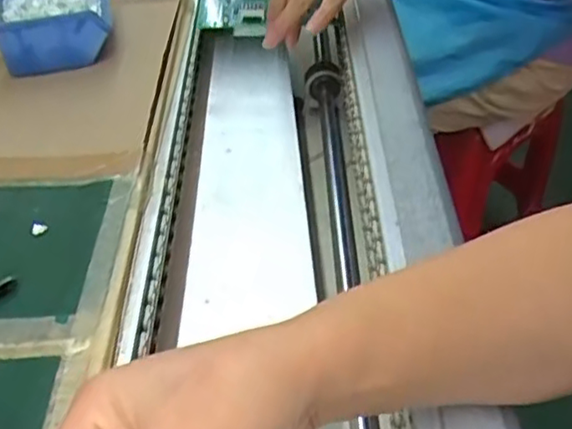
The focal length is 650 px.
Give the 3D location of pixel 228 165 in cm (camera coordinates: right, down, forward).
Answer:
(-4.8, -4.0, 54.6)

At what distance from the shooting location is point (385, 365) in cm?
25.3

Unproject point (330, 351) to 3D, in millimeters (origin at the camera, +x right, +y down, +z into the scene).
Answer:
(17, 52, 244)

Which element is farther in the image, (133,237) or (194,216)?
(194,216)

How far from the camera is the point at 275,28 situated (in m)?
0.592

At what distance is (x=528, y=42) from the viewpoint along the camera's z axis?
0.872m

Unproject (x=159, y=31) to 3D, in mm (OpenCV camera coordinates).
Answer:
(-113, -163, 585)

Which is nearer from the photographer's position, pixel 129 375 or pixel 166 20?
pixel 129 375

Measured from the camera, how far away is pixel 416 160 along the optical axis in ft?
1.455

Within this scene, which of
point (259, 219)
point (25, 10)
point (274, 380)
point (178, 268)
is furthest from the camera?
point (25, 10)

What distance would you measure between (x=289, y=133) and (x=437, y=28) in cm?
41.1

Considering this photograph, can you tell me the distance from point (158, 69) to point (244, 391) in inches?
14.52

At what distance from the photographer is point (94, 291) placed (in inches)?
13.96

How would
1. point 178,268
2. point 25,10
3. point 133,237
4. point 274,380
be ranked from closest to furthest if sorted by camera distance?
point 274,380, point 133,237, point 178,268, point 25,10

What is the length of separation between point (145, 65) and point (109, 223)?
19.5 centimetres

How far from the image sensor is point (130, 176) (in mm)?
432

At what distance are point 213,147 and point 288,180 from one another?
8.4 cm

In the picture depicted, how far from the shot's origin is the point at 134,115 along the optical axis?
1.572 ft

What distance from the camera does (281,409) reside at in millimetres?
227

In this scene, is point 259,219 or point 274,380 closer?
point 274,380

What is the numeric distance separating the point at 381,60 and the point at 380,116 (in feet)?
0.295

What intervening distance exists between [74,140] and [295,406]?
307 millimetres

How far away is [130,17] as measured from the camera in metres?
0.617
